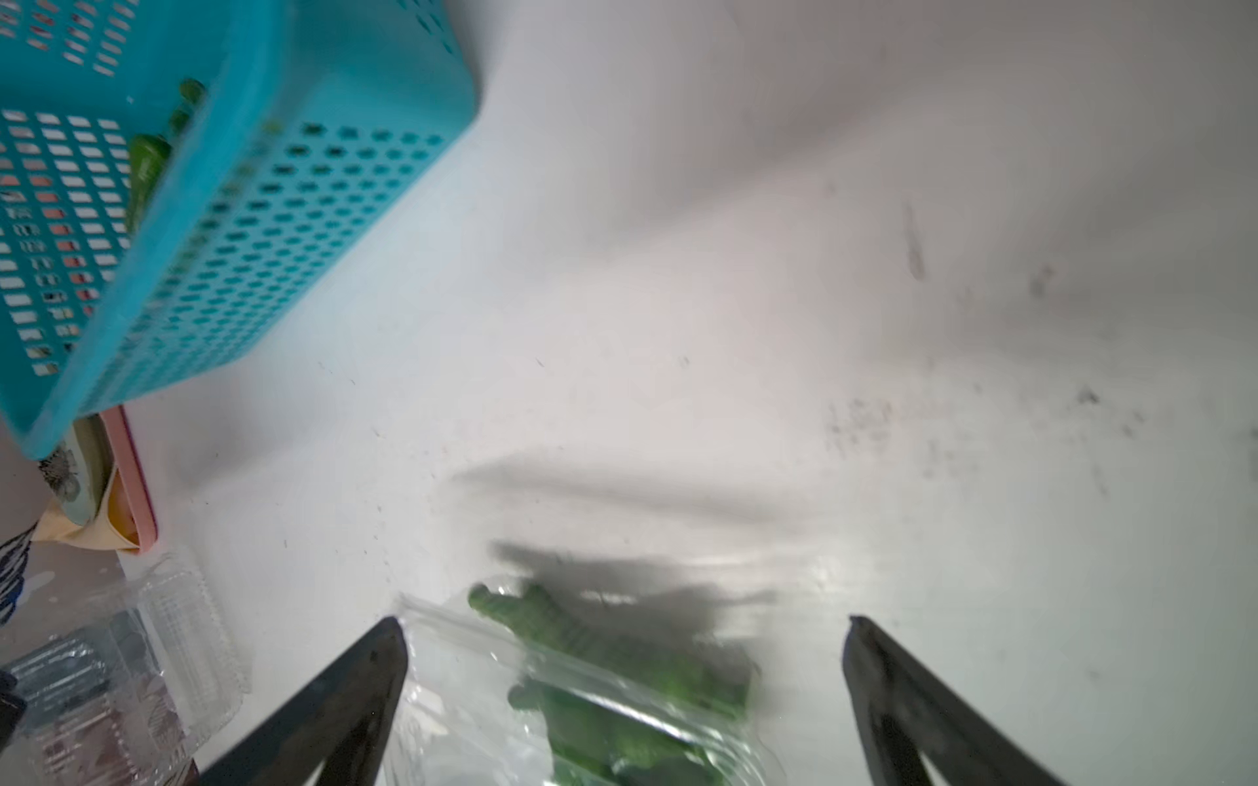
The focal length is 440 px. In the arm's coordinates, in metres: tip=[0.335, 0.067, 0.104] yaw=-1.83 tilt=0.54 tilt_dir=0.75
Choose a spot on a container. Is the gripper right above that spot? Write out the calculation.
Container: pixel (343, 93)
Going straight down, the gripper lands at: (733, 484)
Offset right in the picture ≈ -0.112 m
Offset up in the picture ≈ 0.126 m
Picture right, in the arm's axes = (cos(yaw), sin(yaw)) = (cos(-1.83), sin(-1.83)) = (-0.256, -0.967)
Picture up, in the arm's axes = (-sin(yaw), cos(yaw)) = (0.967, -0.256)
Move = offset right × picture right + offset up × picture up = -0.112 × (-0.256, -0.967) + 0.126 × (0.967, -0.256) = (0.151, 0.076) m
New position = tip + move = (0.335, 0.067) + (0.151, 0.076) = (0.486, 0.143) m
Length of the move = √(0.151² + 0.076²) = 0.169 m
Lined up (within 0.02 m)? 0.169 ≥ 0.02, so no
